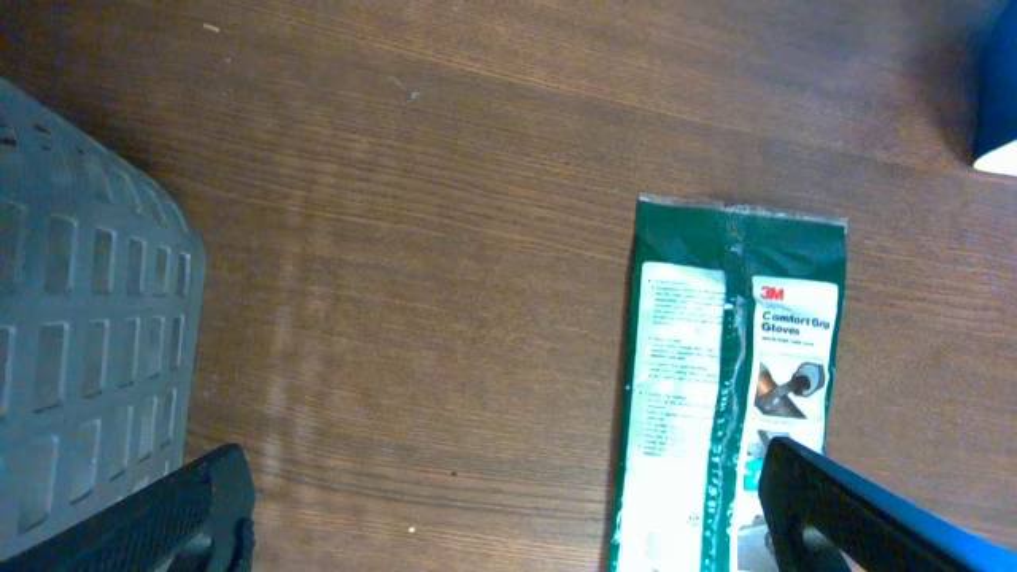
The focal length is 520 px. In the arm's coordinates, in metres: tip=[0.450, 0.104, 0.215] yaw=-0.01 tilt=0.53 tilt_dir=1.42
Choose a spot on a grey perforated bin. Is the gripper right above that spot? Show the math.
Grey perforated bin: pixel (100, 247)
Spot straight below the gripper: (476, 366)
Gap right in the image ≈ -0.150 m
Gap up in the image ≈ 0.055 m
Image right, in the arm's axes = (cos(yaw), sin(yaw)) = (cos(-0.01), sin(-0.01)) = (1.000, -0.010)
Image up, in the arm's axes = (-sin(yaw), cos(yaw)) = (0.010, 1.000)
Move = gap right × image right + gap up × image up = -0.150 × (1.000, -0.010) + 0.055 × (0.010, 1.000) = (-0.149, 0.057) m
New position = tip + move = (0.450, 0.104) + (-0.149, 0.057) = (0.301, 0.161) m
Length of the move = √((-0.149)² + 0.057²) = 0.160 m
Lined up (within 0.02 m)? 0.160 ≥ 0.02, so no
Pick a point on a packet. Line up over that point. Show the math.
Packet: pixel (739, 267)
Spot straight below the gripper: (476, 366)
Gap right in the image ≈ 0.165 m
Gap up in the image ≈ 0.064 m
Image right, in the arm's axes = (cos(yaw), sin(yaw)) = (cos(-0.01), sin(-0.01)) = (1.000, -0.010)
Image up, in the arm's axes = (-sin(yaw), cos(yaw)) = (0.010, 1.000)
Move = gap right × image right + gap up × image up = 0.165 × (1.000, -0.010) + 0.064 × (0.010, 1.000) = (0.166, 0.062) m
New position = tip + move = (0.450, 0.104) + (0.166, 0.062) = (0.616, 0.166) m
Length of the move = √(0.166² + 0.062²) = 0.177 m
Already lined up (within 0.02 m)? 0.177 ≥ 0.02, so no
